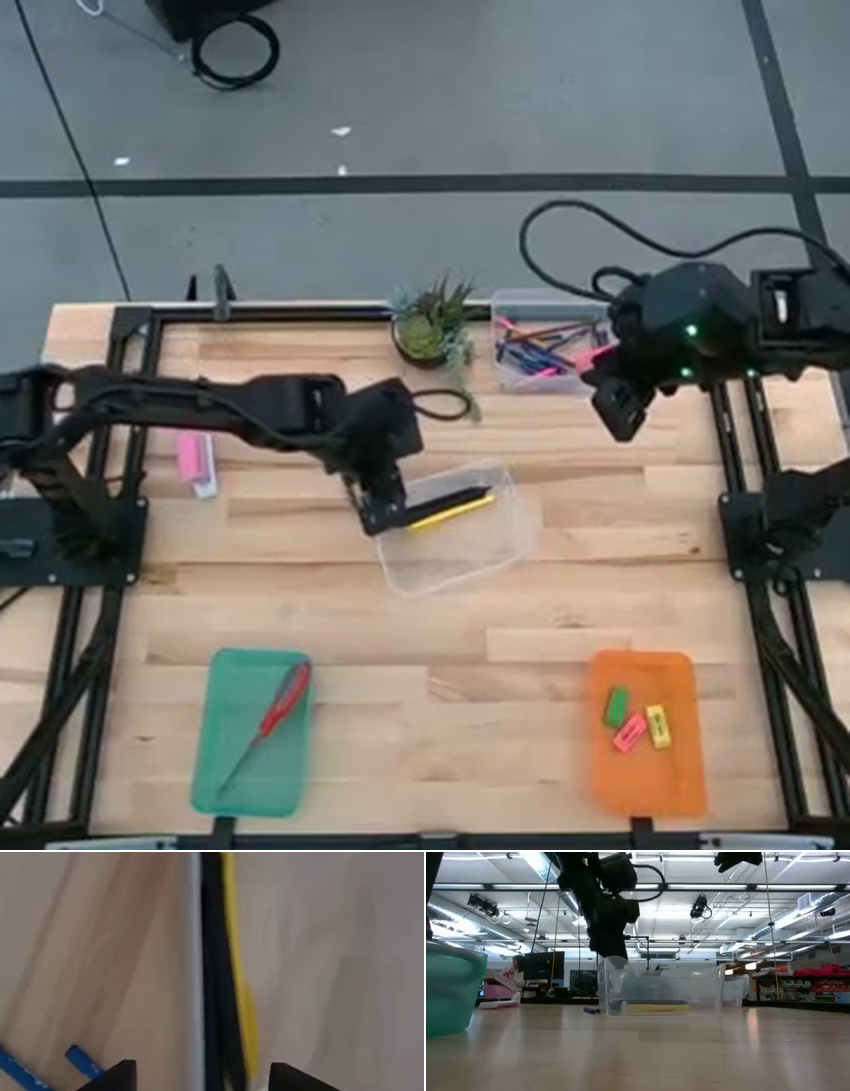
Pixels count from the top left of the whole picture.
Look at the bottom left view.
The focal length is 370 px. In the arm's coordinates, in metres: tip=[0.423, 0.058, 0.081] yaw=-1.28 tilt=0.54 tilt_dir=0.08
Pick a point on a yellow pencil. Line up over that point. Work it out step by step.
Yellow pencil: at (238, 981)
Spot straight below the gripper: (176, 1084)
Error right in the picture ~ 0.034 m
Error up in the picture ~ 0.055 m
Picture right, in the arm's axes = (cos(yaw), sin(yaw)) = (cos(-1.28), sin(-1.28)) = (0.287, -0.958)
Picture up, in the arm's axes = (-sin(yaw), cos(yaw)) = (0.958, 0.287)
Move = error right * picture right + error up * picture up = 0.034 * (0.287, -0.958) + 0.055 * (0.958, 0.287) = (0.062, -0.017) m
Target = tip + move = (0.423, 0.058) + (0.062, -0.017) = (0.485, 0.041) m
Length of the move = sqrt(0.062**2 + (-0.017)**2) = 0.064 m
Lined up before moving (within 0.02 m)? 0.064 >= 0.02, so no
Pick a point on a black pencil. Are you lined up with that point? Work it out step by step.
Black pencil: at (210, 991)
Spot straight below the gripper: (176, 1084)
Error right in the picture ~ 0.017 m
Error up in the picture ~ 0.048 m
Picture right, in the arm's axes = (cos(yaw), sin(yaw)) = (cos(-1.28), sin(-1.28)) = (0.287, -0.958)
Picture up, in the arm's axes = (-sin(yaw), cos(yaw)) = (0.958, 0.287)
Move = error right * picture right + error up * picture up = 0.017 * (0.287, -0.958) + 0.048 * (0.958, 0.287) = (0.051, -0.003) m
Target = tip + move = (0.423, 0.058) + (0.051, -0.003) = (0.474, 0.055) m
Length of the move = sqrt(0.051**2 + (-0.003)**2) = 0.051 m
Lined up (within 0.02 m)? 0.051 >= 0.02, so no
